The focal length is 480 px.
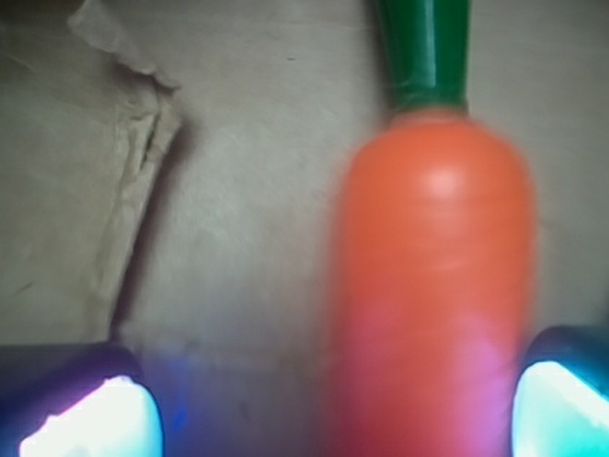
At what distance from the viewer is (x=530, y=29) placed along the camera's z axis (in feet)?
0.296

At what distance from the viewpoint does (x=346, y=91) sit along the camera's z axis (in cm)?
8.7

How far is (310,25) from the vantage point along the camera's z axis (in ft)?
0.288

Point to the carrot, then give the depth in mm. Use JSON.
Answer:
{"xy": [434, 305], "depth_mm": 65}

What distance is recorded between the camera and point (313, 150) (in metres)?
0.085

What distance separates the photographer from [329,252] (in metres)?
0.084

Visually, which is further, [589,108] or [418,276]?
[589,108]

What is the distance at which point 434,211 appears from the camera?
6.6 cm

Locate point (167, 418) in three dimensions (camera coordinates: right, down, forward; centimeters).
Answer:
(-2.3, 3.1, 7.8)

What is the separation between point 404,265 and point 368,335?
12mm

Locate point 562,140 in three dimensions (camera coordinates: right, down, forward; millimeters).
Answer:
(50, -17, 89)

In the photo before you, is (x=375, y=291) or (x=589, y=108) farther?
(x=589, y=108)

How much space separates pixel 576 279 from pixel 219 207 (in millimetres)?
67

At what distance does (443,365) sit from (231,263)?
0.038m

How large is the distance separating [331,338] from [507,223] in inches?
1.38

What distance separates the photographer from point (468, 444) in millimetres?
66

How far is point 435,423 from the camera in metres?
0.066
